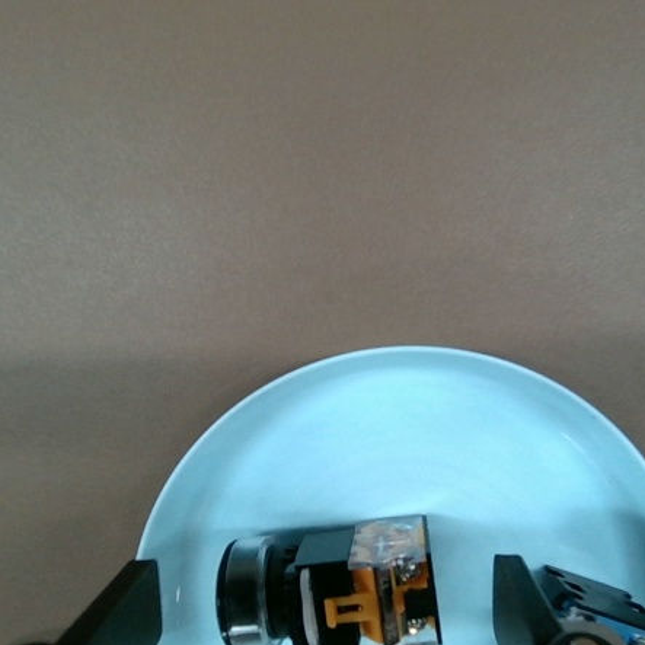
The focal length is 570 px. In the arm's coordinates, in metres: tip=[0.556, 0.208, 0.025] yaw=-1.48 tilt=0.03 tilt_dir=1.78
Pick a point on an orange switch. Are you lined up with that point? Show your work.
Orange switch: pixel (334, 590)
Where the gripper would land: (332, 557)
Error right in the image ≈ 0.001 m
Error up in the image ≈ -0.008 m
Image right, in the arm's axes = (cos(yaw), sin(yaw)) = (cos(-1.48), sin(-1.48)) = (0.091, -0.996)
Image up, in the arm's axes = (-sin(yaw), cos(yaw)) = (0.996, 0.091)
Move = error right × image right + error up × image up = 0.001 × (0.091, -0.996) + (-0.008) × (0.996, 0.091) = (-0.008, -0.002) m
Target = tip + move = (0.556, 0.208) + (-0.008, -0.002) = (0.548, 0.206) m
Distance to move = √((-0.008)² + (-0.002)²) = 0.008 m
Lined up (within 0.02 m)? 0.008 < 0.02, so yes
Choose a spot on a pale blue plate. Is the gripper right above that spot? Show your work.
Pale blue plate: pixel (420, 438)
Where the gripper would land: (332, 557)
Error right in the image ≈ 0.029 m
Error up in the image ≈ 0.031 m
Image right, in the arm's axes = (cos(yaw), sin(yaw)) = (cos(-1.48), sin(-1.48)) = (0.091, -0.996)
Image up, in the arm's axes = (-sin(yaw), cos(yaw)) = (0.996, 0.091)
Move = error right × image right + error up × image up = 0.029 × (0.091, -0.996) + 0.031 × (0.996, 0.091) = (0.034, -0.026) m
Target = tip + move = (0.556, 0.208) + (0.034, -0.026) = (0.590, 0.182) m
Distance to move = √(0.034² + (-0.026)²) = 0.043 m
Lined up (within 0.02 m)? 0.043 ≥ 0.02, so no
